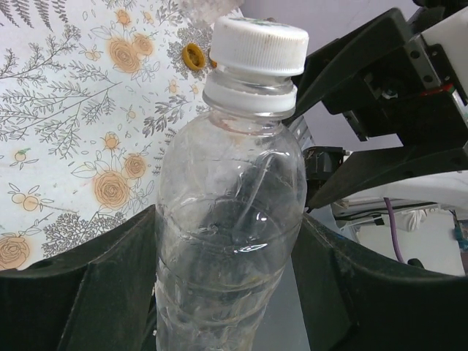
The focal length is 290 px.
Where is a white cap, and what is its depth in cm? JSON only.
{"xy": [259, 47], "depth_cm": 8.6}
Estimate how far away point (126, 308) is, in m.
0.095
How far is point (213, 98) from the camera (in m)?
0.099
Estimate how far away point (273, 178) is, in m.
0.105
